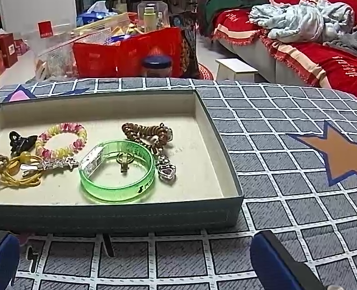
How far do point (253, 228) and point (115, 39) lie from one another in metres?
0.938

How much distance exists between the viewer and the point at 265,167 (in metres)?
0.294

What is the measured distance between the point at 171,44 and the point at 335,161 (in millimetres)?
668

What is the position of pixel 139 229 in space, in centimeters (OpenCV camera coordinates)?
(-3.0, 6.7, 20.9)

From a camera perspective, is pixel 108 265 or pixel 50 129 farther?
pixel 50 129

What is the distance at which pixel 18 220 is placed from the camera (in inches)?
7.49

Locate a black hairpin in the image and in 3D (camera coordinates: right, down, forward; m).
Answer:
(108, 244), at (-0.054, 0.079, 0.201)

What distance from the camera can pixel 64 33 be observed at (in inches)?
34.38

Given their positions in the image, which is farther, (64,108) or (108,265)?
(64,108)

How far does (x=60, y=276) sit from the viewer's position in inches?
6.73

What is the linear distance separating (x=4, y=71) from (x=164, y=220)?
9.383 feet

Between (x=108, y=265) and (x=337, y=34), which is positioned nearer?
(x=108, y=265)

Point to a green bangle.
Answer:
(117, 172)

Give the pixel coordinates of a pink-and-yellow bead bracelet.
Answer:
[61,139]

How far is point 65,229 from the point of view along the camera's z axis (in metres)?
0.200

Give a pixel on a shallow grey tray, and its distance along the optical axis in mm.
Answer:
(87,216), 195 mm

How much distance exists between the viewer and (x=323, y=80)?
1.076 metres

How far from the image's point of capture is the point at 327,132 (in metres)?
0.370

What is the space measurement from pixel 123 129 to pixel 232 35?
2.001 meters

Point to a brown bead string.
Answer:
(145, 132)

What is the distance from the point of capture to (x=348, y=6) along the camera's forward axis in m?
1.377

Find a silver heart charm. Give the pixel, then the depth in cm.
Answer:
[167, 172], 26.8 cm

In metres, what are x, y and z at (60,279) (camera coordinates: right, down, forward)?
(-0.083, 0.098, 0.169)
